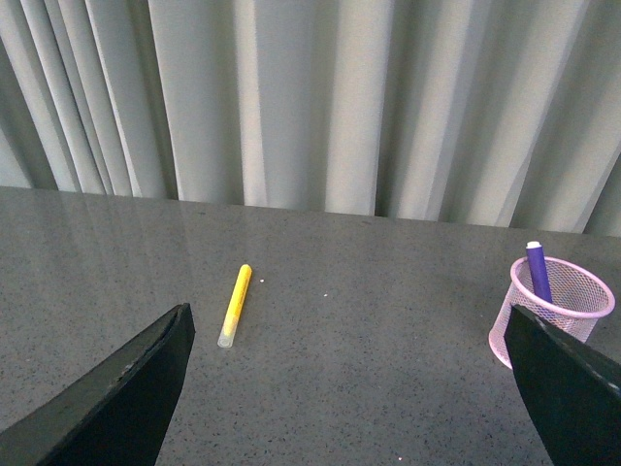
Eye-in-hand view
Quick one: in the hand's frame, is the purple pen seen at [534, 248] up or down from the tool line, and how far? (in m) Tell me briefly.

The gripper should go 0.134 m down.

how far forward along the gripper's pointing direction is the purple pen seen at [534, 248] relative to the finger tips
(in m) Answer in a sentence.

In the gripper's forward direction, the gap from the tips to the purple pen seen at [534, 248] measures 0.255 m.

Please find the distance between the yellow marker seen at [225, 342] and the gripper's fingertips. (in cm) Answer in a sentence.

The yellow marker seen at [225, 342] sits 33.9 cm from the gripper's fingertips.

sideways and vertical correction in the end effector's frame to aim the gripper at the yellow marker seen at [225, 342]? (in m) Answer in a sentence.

It's 0.099 m left and 0.233 m down in the gripper's frame.

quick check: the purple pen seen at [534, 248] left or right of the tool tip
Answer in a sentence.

With the gripper as reference, the purple pen seen at [534, 248] sits to the right.

